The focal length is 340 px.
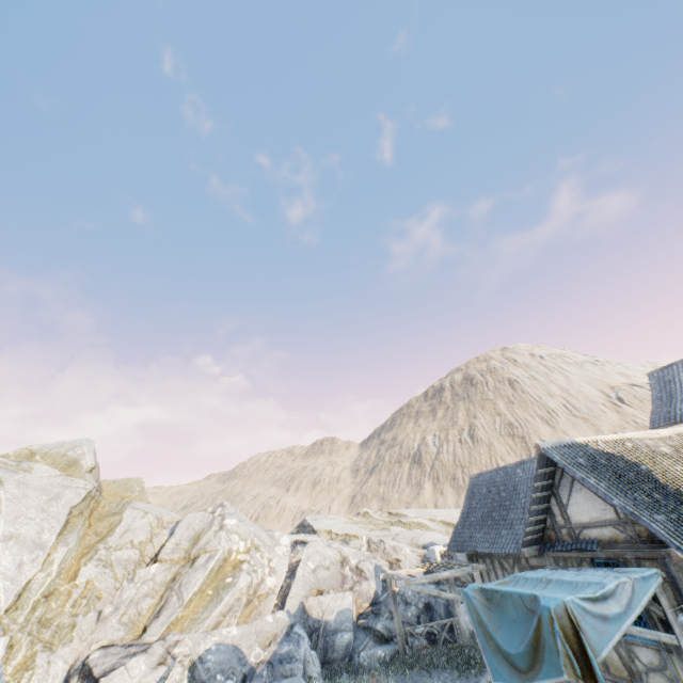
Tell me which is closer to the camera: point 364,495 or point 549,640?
point 549,640

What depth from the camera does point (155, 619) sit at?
1447 cm

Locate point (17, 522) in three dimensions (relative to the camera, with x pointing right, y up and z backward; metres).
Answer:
(-14.79, -8.26, -15.59)

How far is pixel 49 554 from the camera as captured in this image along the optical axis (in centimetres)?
1549

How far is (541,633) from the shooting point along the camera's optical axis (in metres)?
7.11

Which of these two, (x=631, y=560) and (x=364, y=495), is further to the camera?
(x=364, y=495)

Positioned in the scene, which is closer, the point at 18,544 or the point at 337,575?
the point at 18,544

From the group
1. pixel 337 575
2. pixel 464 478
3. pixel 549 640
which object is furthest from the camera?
pixel 464 478

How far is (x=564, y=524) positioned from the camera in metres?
10.8

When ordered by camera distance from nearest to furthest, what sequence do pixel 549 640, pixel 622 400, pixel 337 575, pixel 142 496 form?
pixel 549 640
pixel 337 575
pixel 142 496
pixel 622 400

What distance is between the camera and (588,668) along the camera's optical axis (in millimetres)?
6496

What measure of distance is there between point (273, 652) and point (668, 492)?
1456 centimetres

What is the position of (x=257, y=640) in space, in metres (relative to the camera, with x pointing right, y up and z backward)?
(-3.35, -11.96, -13.64)

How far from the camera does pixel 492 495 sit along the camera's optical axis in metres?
15.6

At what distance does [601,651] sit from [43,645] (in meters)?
18.9

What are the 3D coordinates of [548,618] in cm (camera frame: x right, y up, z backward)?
(421, -564, -696)

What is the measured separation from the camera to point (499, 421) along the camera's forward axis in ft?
252

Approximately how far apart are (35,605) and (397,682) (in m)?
14.8

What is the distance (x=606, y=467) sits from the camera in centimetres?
1010

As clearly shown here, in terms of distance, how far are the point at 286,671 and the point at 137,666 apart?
5.44 metres

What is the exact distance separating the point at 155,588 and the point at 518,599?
16275 millimetres

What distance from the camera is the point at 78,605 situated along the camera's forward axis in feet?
48.9

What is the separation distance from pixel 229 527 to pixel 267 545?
2360mm
